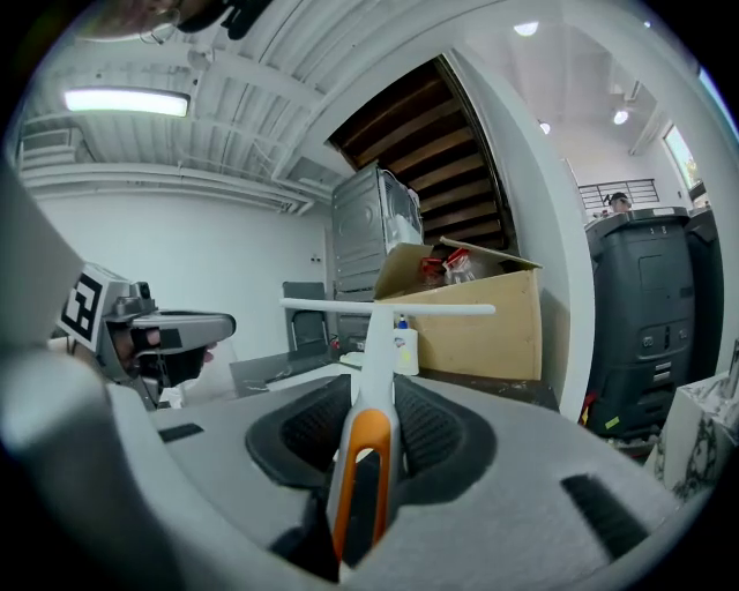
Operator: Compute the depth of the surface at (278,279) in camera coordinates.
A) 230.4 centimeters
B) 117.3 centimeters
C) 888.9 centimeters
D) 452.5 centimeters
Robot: A) 230.4 centimeters
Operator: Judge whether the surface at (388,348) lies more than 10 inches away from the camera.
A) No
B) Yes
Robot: A) No
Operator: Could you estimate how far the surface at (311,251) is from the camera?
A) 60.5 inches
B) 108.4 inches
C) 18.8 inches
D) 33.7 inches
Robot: B) 108.4 inches
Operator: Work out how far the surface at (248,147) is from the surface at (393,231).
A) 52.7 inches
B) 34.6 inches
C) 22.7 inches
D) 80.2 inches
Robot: D) 80.2 inches
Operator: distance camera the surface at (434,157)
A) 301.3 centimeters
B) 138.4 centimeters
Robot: B) 138.4 centimeters
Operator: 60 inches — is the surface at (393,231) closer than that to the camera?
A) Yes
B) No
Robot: A) Yes
